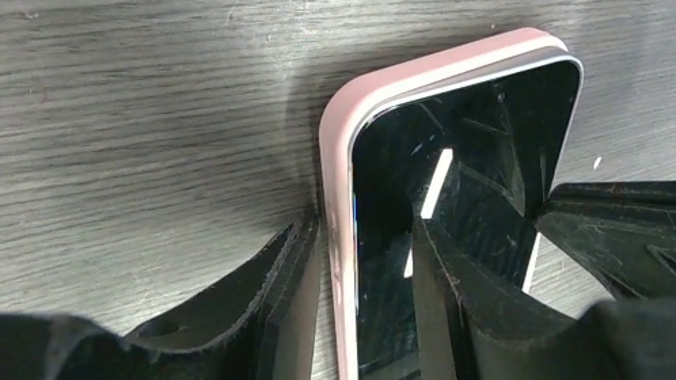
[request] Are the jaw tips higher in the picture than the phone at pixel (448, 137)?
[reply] no
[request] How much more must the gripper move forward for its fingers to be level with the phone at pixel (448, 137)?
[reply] approximately 1.6 cm
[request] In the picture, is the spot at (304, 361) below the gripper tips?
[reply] yes
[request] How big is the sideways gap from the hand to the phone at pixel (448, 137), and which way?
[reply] right: 2.3 cm
